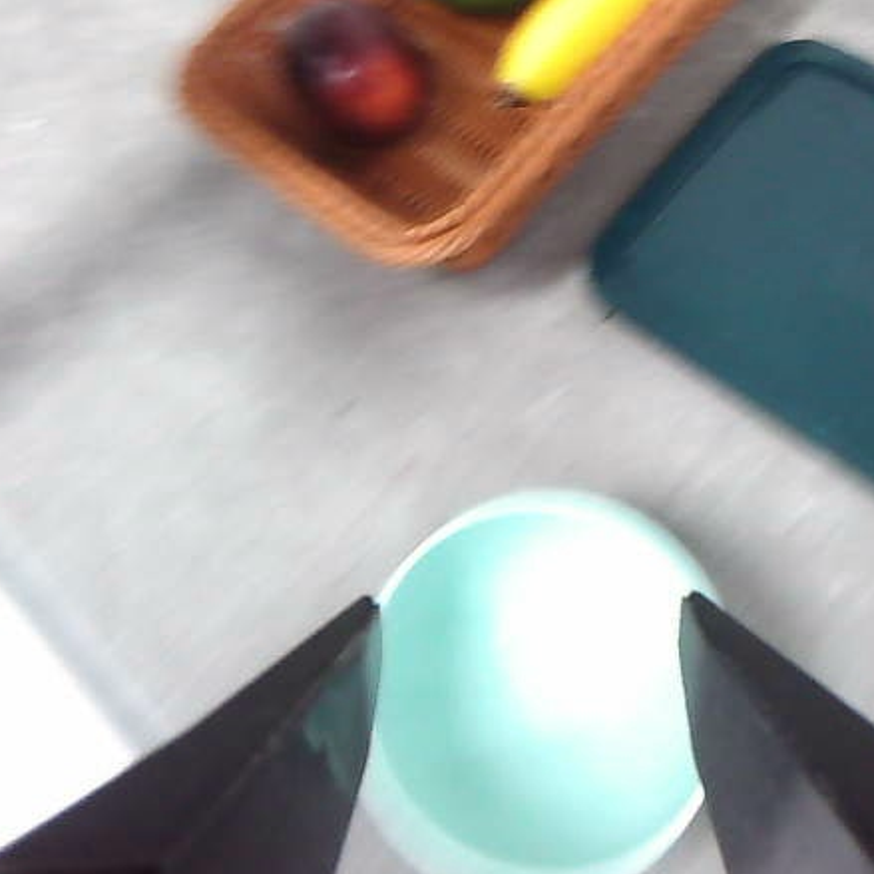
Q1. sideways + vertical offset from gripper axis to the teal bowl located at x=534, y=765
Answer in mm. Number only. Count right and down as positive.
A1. 2, 153

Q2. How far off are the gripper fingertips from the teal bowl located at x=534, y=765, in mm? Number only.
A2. 207

